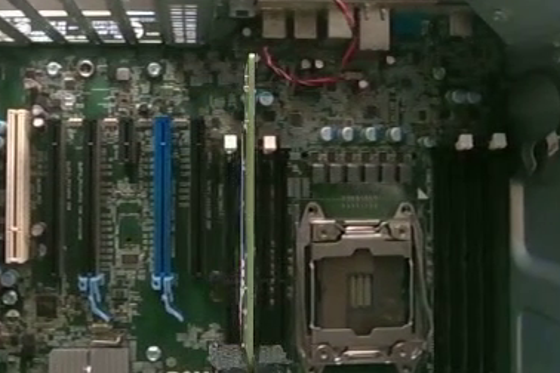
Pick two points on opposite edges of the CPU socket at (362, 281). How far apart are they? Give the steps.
True span ≈ 8.3 cm
Edge pixels: (361, 221), (364, 363)
Span in pixels = √((364 − 361)² + (363 − 221)²) = 142 px
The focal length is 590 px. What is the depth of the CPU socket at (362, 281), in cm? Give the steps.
Distance = focal length × true span ÷ span in pixels = 590 × 8.3 ÷ 142 = 34.5 cm
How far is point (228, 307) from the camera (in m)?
0.338
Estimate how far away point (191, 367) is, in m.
0.337
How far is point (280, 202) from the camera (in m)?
0.342
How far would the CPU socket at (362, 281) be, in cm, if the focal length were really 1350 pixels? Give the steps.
Distance = focal length × true span ÷ span in pixels = 1350 × 8.3 ÷ 142 = 78.9 cm
